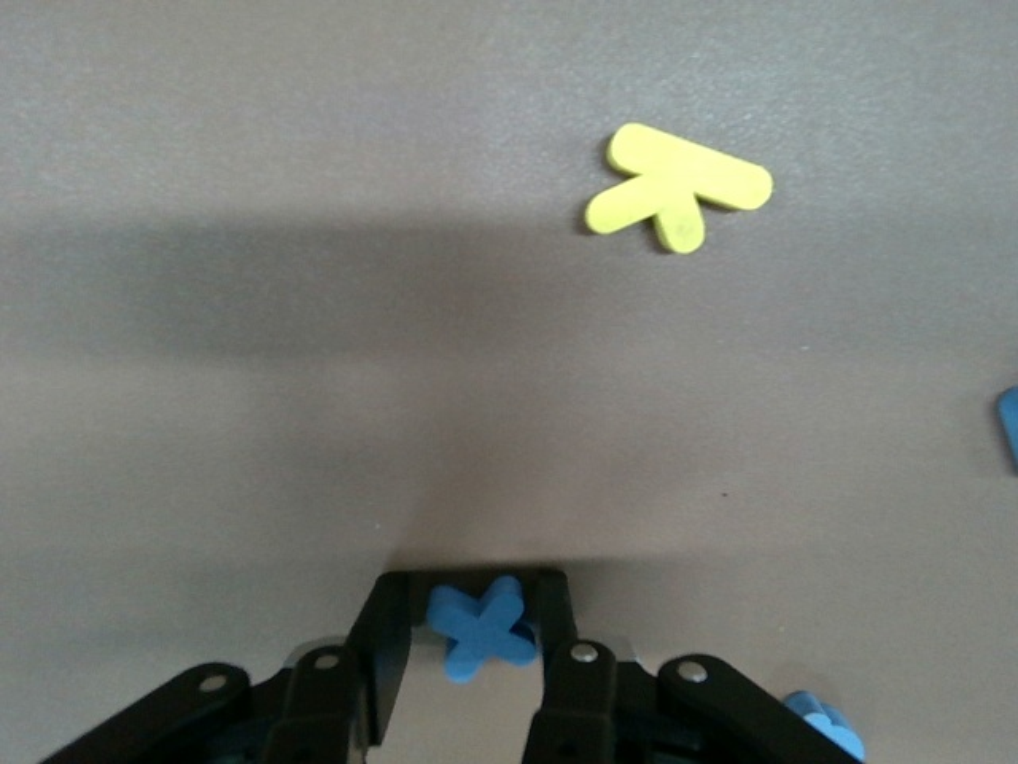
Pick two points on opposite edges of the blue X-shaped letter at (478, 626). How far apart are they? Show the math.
Real size ≈ 2.0 cm
Edges: (443, 636), (520, 616)
Size in pixels = √((520 − 443)² + (636 − 616)²) = 80 px
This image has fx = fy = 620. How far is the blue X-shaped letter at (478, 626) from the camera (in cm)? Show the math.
Depth = focal length × real size ÷ size in pixels = 620 × 2.0 ÷ 80 = 15.5 cm
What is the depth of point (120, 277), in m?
0.137
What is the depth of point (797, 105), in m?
0.125
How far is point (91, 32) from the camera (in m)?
0.123
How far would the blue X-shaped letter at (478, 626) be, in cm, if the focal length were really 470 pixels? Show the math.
Depth = focal length × real size ÷ size in pixels = 470 × 2.0 ÷ 80 = 11.8 cm
